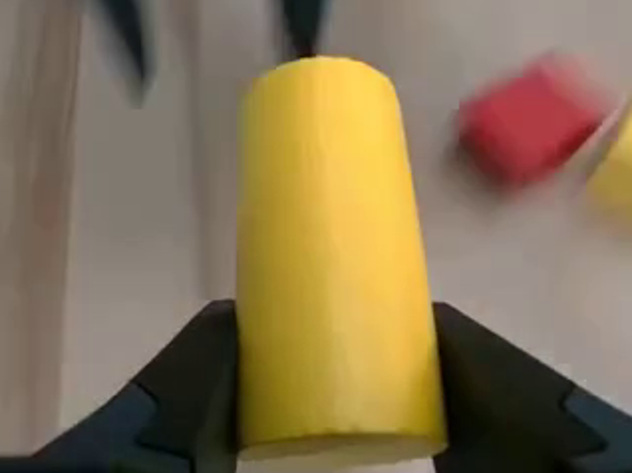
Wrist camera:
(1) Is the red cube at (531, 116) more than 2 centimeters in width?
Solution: yes
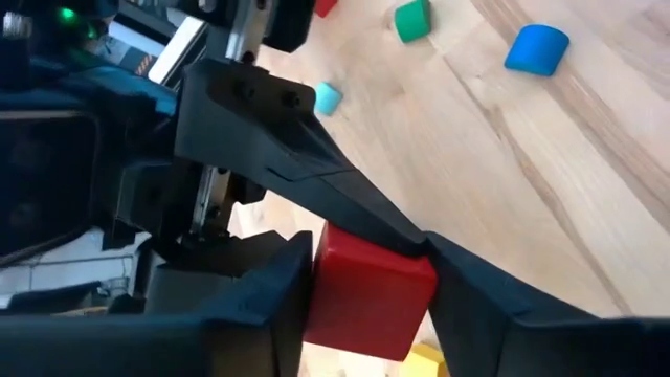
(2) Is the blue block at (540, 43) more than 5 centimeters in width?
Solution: no
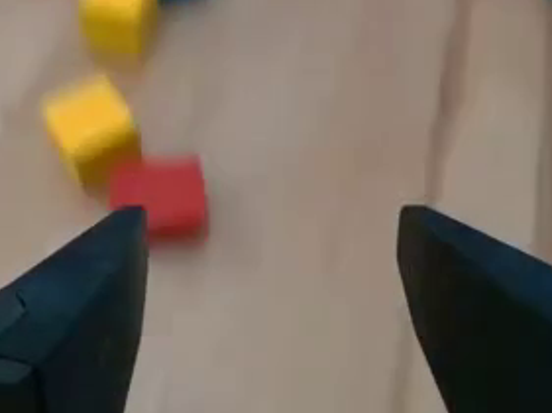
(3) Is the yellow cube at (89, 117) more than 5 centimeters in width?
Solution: no
